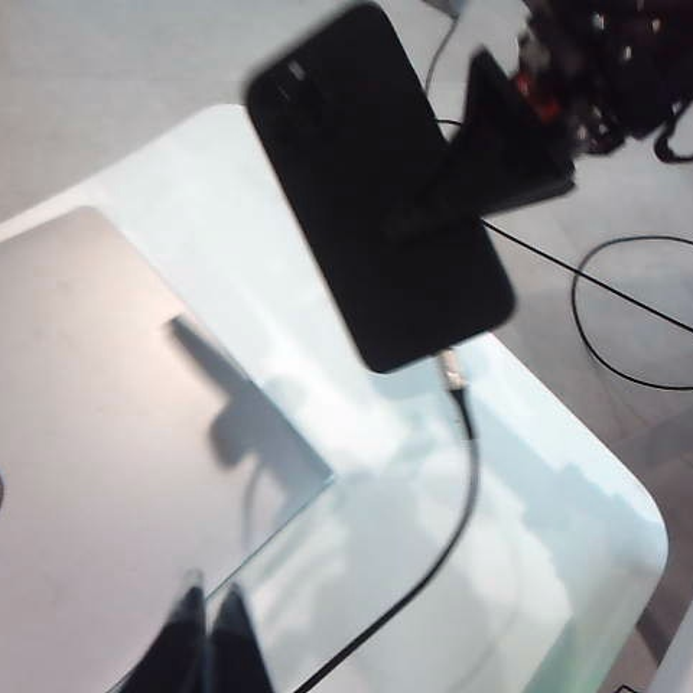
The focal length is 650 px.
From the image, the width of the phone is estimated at 7.1cm.
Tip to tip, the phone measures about 15.9cm.
